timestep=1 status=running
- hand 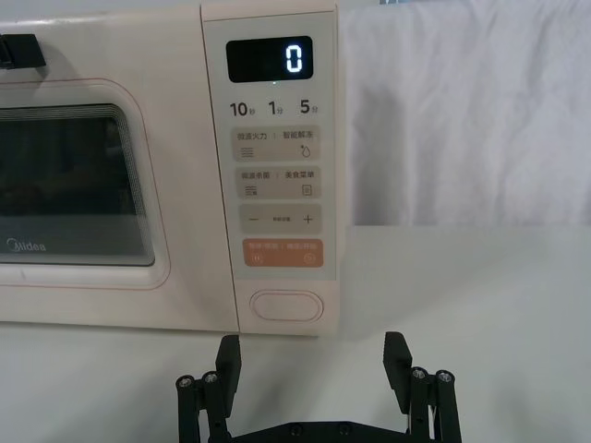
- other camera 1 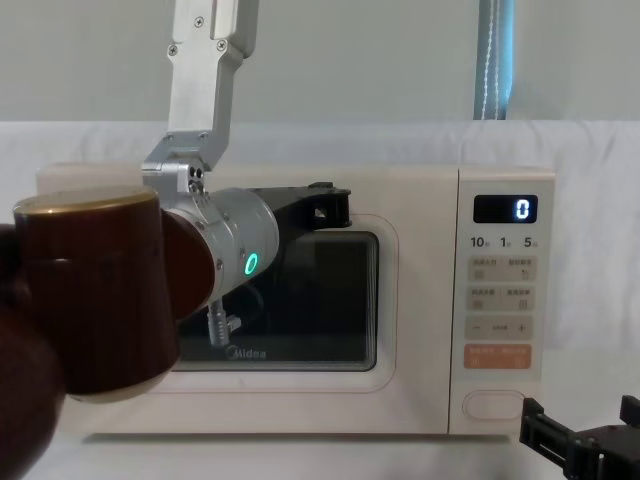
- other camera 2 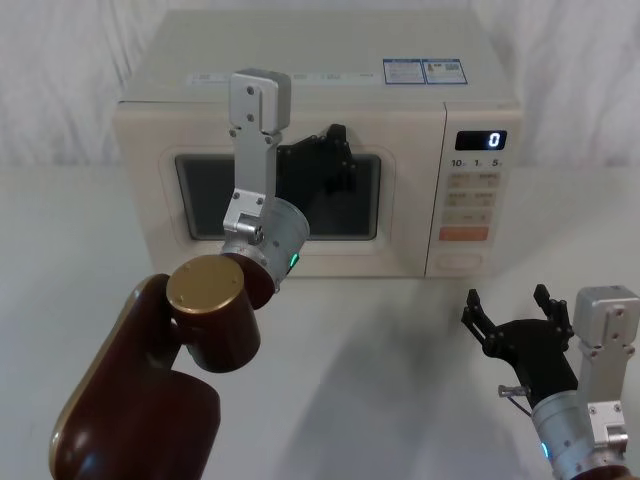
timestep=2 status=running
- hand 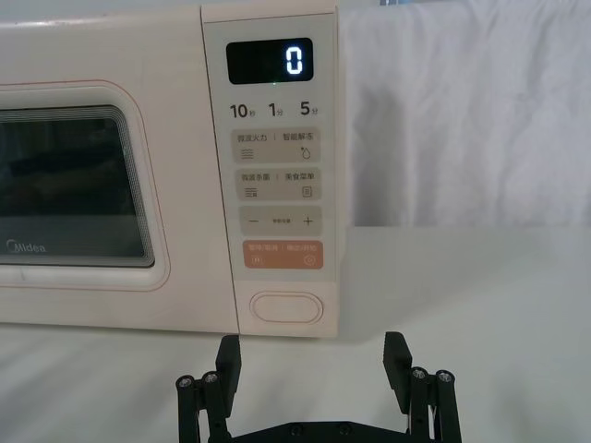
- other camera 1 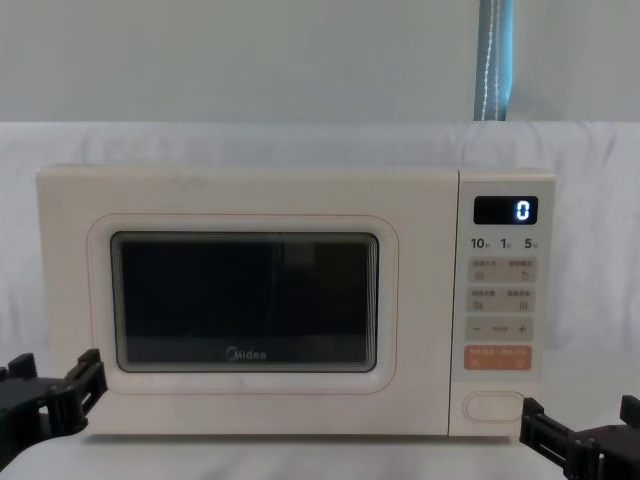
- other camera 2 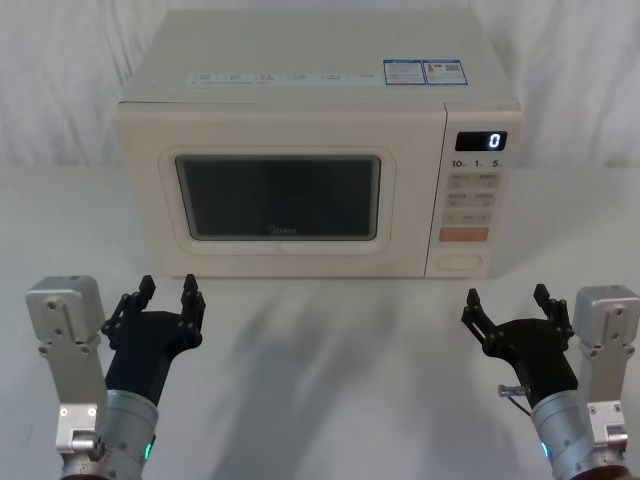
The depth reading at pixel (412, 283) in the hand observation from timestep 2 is 39 centimetres.
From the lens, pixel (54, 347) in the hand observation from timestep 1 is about 31 centimetres away.
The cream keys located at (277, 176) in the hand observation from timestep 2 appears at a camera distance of 25 centimetres.
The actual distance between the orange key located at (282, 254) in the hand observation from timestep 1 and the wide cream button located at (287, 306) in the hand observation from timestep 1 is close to 5 centimetres.
